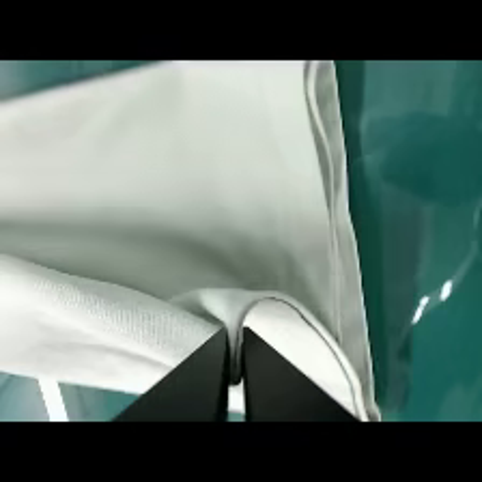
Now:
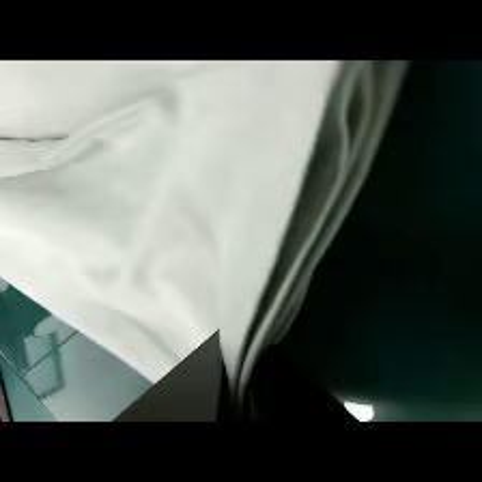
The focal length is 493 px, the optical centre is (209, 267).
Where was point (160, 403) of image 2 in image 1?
on the gripper
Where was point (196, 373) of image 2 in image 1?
on the gripper
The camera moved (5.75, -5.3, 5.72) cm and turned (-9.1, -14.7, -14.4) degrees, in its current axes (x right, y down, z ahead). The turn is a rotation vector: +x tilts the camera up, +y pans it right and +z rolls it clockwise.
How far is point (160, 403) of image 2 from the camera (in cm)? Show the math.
Same point in image 1: it moves with the camera, so can't triangulate
Estimated depth ~ 11.1 cm
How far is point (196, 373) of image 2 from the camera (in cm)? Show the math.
Same point in image 1: it moves with the camera, so can't triangulate
Estimated depth ~ 12.8 cm
